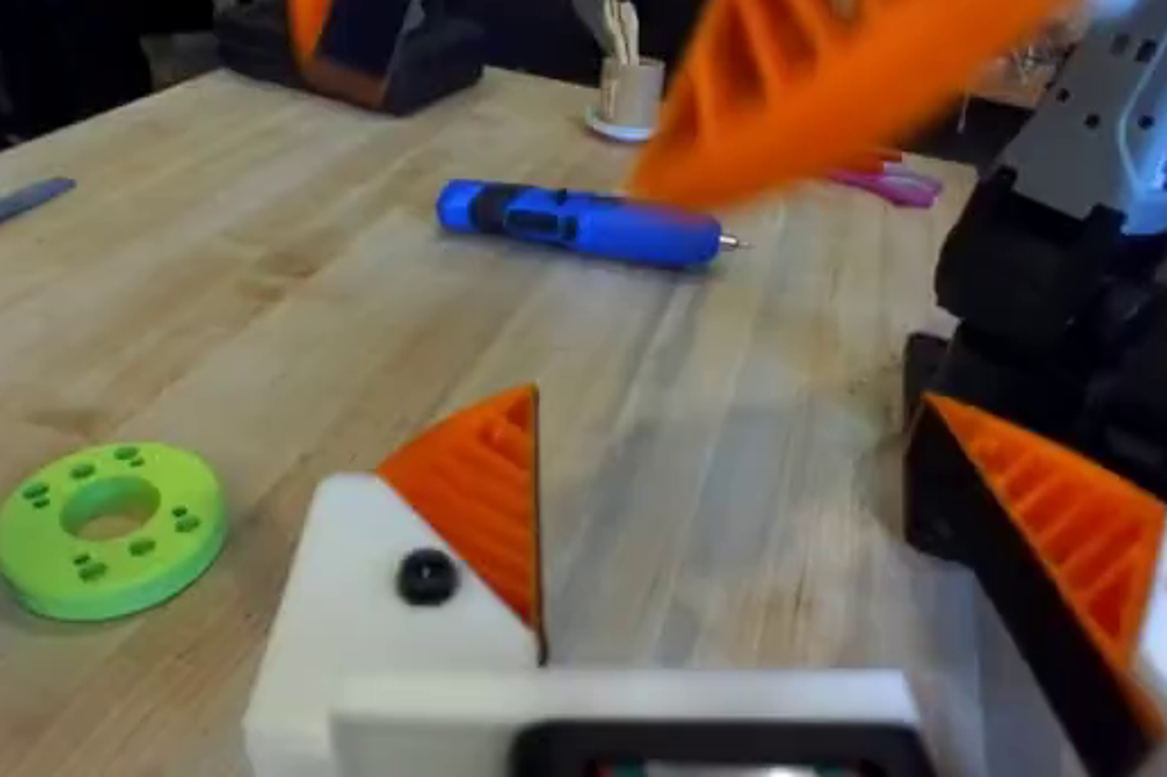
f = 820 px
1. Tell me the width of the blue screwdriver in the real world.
Close to 4.3 centimeters.
